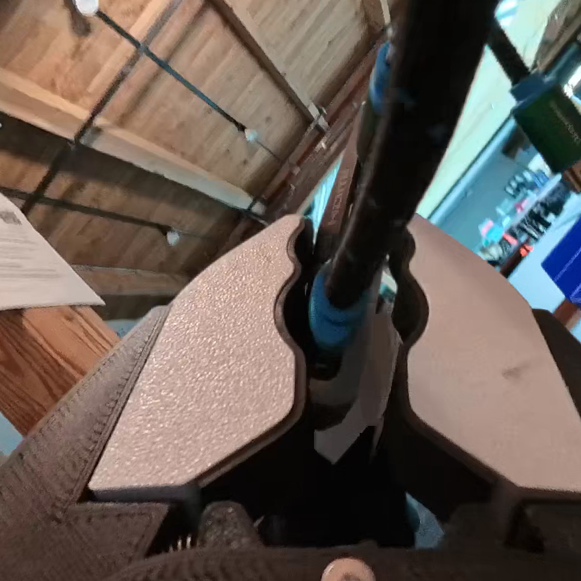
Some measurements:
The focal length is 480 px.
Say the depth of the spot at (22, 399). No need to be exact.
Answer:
The spot at (22, 399) sits about 0.97m away.
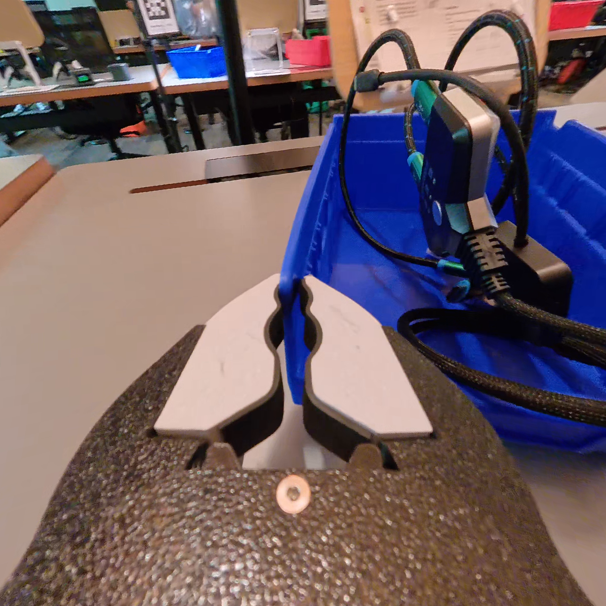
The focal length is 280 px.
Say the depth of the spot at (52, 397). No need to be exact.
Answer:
The spot at (52, 397) sits about 0.19m away.
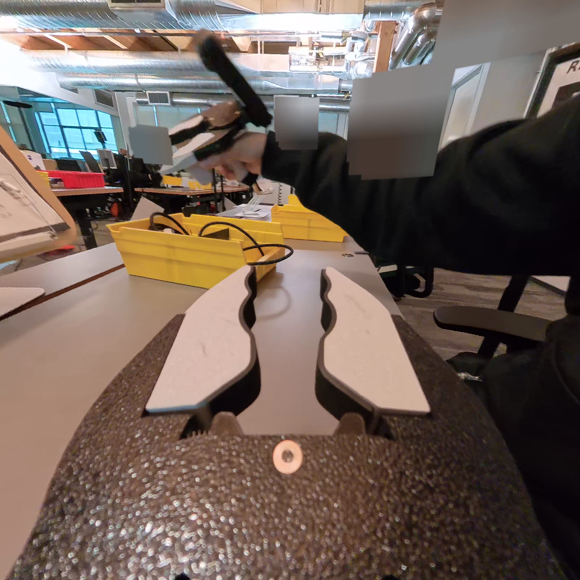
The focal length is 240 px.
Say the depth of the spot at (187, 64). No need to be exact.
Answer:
The spot at (187, 64) sits about 4.74m away.
